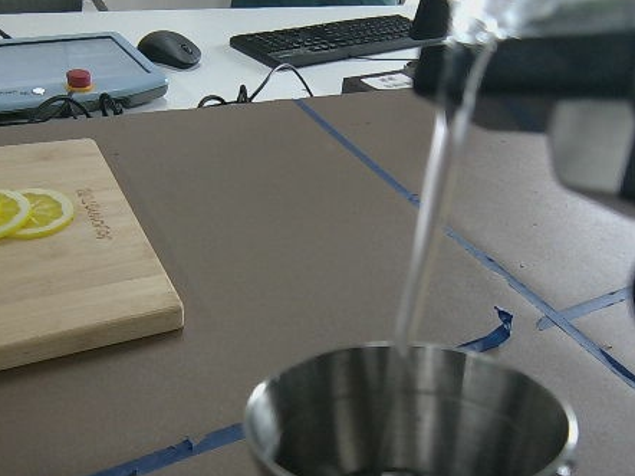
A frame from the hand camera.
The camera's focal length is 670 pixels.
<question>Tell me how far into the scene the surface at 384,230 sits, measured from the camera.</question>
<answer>The depth is 53.0 cm.</answer>
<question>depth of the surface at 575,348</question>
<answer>It's 43.3 cm away.</answer>
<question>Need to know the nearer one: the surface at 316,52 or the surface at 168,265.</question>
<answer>The surface at 168,265 is closest.</answer>
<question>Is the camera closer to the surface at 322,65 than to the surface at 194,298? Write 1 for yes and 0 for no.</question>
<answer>0</answer>
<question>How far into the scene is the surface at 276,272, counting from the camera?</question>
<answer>Somewhere near 46.6 cm.</answer>
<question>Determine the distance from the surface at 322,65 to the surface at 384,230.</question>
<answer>Straight line: 68.9 cm.</answer>
